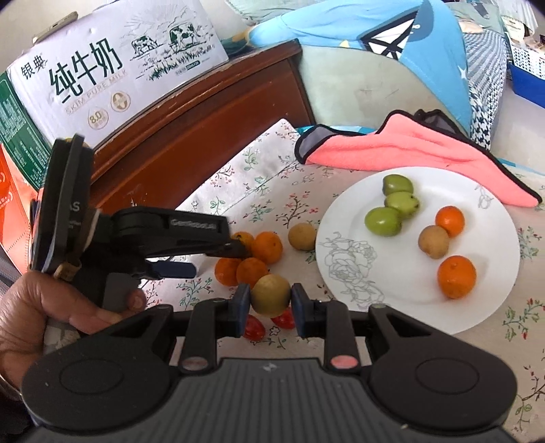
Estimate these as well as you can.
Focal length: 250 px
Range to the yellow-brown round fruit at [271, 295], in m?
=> From the viewpoint of this photo, the yellow-brown round fruit at [271, 295] is 0.13m away.
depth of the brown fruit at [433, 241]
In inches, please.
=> In camera coordinates, the brown fruit at [433, 241] has a depth of 7in.
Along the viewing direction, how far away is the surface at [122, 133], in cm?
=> The estimated depth of the surface at [122, 133] from the camera is 27cm.
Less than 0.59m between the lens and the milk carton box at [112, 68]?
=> Yes
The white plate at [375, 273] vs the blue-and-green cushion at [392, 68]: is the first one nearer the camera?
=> Yes
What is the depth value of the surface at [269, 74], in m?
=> From where the picture was taken, the surface at [269, 74] is about 0.39m away.
